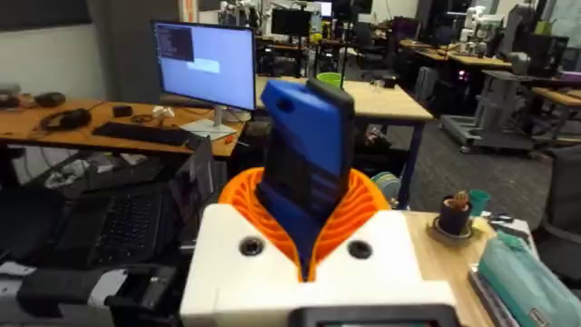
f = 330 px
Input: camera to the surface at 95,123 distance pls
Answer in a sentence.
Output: From the viewpoint of this photo, the surface at 95,123 is 1.83 m away.
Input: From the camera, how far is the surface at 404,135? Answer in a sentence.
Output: The z-distance from the camera to the surface at 404,135 is 4.18 m.
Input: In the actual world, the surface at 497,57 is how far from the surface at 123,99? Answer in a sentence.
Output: Going straight from the surface at 497,57 to the surface at 123,99 covers 5.41 m.
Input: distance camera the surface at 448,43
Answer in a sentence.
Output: As far as I can tell, the surface at 448,43 is 6.28 m from the camera.
